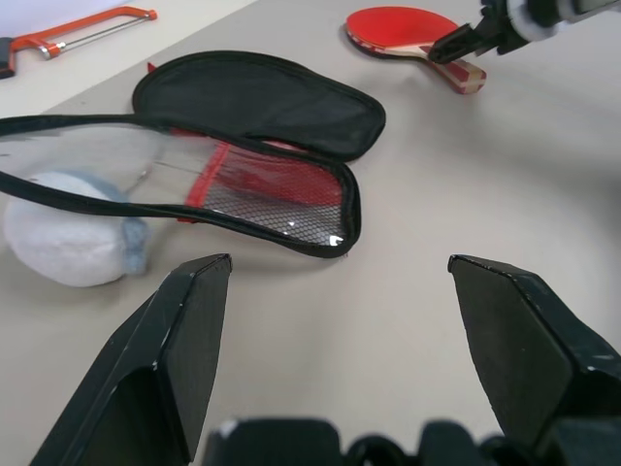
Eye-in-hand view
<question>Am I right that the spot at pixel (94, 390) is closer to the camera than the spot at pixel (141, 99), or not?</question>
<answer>yes</answer>
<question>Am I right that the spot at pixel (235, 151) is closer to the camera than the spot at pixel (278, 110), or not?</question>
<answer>yes</answer>
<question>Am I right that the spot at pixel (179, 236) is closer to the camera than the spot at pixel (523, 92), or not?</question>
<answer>yes</answer>
